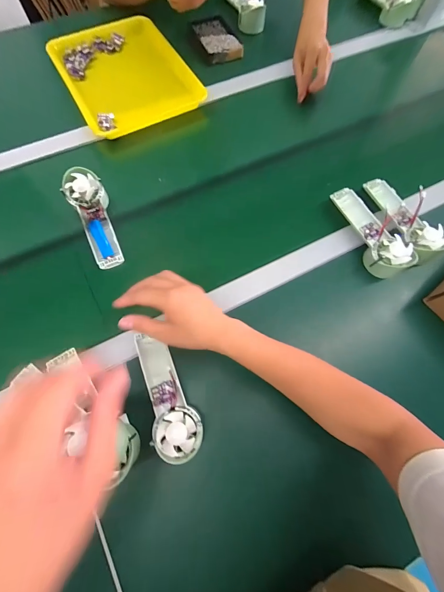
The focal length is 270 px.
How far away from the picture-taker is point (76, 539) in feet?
0.516

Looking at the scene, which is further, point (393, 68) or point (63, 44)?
point (393, 68)

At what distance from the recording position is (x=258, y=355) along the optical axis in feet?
1.062

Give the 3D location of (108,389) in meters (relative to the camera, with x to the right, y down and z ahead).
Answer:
(-0.078, 0.064, 0.187)

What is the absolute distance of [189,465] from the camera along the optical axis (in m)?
0.412

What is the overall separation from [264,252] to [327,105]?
2.069ft

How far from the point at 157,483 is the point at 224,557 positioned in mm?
127

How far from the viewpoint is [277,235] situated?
560 mm

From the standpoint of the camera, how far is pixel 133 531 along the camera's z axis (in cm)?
35.8

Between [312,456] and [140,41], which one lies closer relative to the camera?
[312,456]

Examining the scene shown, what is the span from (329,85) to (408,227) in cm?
58.8

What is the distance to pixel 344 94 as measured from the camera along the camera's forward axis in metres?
0.846

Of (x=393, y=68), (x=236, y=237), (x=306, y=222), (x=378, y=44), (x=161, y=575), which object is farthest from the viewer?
(x=393, y=68)

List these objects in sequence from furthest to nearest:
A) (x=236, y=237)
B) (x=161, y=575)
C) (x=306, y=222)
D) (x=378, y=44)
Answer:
(x=378, y=44), (x=236, y=237), (x=306, y=222), (x=161, y=575)

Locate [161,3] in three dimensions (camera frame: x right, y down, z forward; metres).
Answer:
(-0.145, -0.701, 0.648)

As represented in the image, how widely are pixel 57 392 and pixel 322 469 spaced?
13.48 inches

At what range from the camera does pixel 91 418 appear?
17.4 cm

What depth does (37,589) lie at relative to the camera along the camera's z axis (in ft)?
0.489

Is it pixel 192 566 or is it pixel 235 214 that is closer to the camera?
pixel 192 566

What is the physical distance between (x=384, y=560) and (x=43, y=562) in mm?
333

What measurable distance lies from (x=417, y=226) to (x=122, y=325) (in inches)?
20.14

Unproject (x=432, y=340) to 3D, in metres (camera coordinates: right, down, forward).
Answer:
(0.341, 0.072, 0.438)

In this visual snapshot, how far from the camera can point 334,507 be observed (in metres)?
0.333
